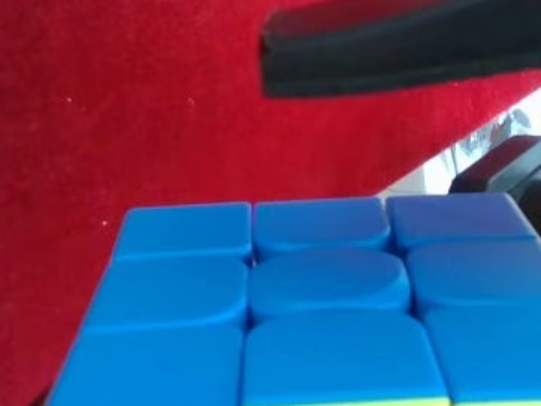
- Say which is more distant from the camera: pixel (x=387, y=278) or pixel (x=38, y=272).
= pixel (x=38, y=272)
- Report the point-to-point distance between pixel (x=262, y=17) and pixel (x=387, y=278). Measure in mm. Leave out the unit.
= 378
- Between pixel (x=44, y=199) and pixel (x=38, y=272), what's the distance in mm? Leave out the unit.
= 30
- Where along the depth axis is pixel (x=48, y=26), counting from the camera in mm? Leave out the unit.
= 366
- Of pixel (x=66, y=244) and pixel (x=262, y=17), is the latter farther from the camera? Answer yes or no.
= Yes
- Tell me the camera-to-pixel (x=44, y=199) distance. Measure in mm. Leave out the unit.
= 373
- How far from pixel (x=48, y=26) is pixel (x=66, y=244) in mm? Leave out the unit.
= 89
